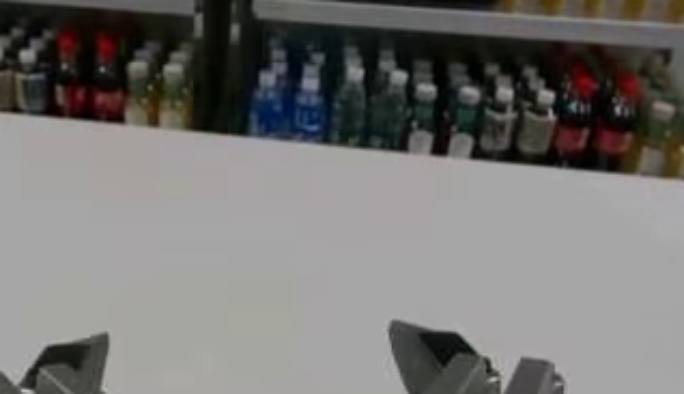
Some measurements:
The camera depth at the spot at x=450, y=268 is 19 in.
The distance separating the spot at x=553, y=188 and the spot at x=450, y=268 is roughly 6 in.
Relative to the camera, the spot at x=110, y=97 sits at a depth of 53 in.
Checking the spot at x=644, y=102 against the spot at x=366, y=296, the one with less depth is the spot at x=366, y=296.
The spot at x=110, y=97 and the spot at x=644, y=102 sit about 39 in from each other.
Between the spot at x=379, y=46 and the spot at x=553, y=188, the lens is nearest to the spot at x=553, y=188.
The spot at x=136, y=188 has a depth from the camera of 21 in.
